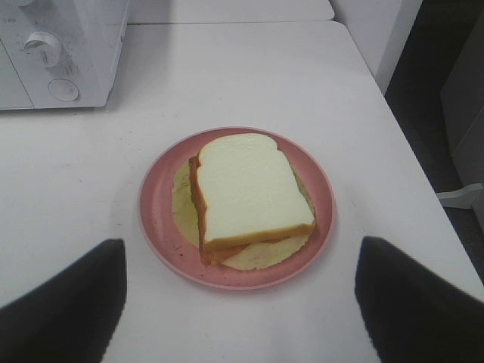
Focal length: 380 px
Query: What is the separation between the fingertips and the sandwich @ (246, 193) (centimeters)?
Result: around 25.2cm
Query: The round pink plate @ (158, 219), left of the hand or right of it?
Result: left
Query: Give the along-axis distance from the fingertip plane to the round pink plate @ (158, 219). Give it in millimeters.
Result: around 252mm
